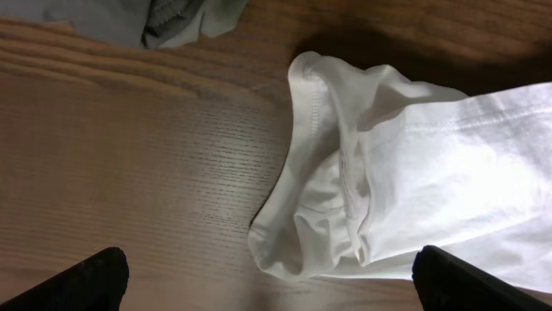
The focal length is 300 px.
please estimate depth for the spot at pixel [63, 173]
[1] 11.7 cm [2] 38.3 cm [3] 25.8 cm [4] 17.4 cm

[3] 25.8 cm

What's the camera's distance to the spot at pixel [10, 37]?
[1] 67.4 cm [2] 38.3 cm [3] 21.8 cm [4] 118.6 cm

[3] 21.8 cm

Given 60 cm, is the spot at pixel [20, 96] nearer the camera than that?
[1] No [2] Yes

[2] Yes

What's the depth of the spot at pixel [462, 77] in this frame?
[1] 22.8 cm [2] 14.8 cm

[1] 22.8 cm

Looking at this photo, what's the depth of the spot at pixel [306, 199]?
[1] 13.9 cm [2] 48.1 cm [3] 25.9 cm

[3] 25.9 cm

